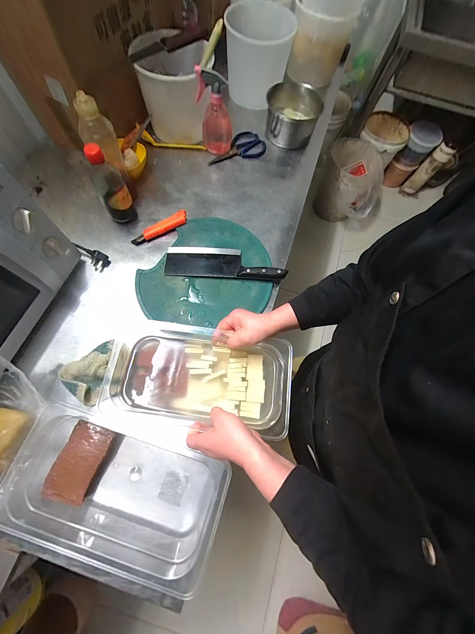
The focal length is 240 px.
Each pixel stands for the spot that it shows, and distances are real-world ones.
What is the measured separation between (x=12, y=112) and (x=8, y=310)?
630 mm

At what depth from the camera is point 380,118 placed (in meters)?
1.42

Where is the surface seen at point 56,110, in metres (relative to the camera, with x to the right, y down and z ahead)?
(-0.463, -0.529, 0.624)

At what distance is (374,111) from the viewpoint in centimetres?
140.4

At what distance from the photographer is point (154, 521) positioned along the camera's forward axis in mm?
427

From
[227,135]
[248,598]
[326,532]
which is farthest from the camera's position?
[248,598]

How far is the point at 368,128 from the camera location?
1440mm

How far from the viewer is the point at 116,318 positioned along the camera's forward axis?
0.55 metres

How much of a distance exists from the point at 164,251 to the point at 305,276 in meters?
1.17

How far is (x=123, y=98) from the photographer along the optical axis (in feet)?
2.11

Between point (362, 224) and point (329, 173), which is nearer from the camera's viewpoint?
point (329, 173)

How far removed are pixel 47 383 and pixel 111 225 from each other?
1.334ft

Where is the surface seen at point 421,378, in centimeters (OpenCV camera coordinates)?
(14.2, 4.8, 18.8)

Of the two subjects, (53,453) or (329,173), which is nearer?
(53,453)

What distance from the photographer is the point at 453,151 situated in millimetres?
1435

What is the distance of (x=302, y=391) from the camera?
51.4cm

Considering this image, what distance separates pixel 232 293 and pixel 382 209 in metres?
1.71

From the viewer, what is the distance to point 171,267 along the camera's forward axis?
59.6cm

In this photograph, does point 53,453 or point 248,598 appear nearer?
point 53,453

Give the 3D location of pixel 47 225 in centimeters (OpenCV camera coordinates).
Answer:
(-36.8, -17.7, 47.2)

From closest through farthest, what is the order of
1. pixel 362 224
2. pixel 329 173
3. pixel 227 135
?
pixel 227 135
pixel 329 173
pixel 362 224

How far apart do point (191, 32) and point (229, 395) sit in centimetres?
96.8

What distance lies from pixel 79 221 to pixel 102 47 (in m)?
0.40
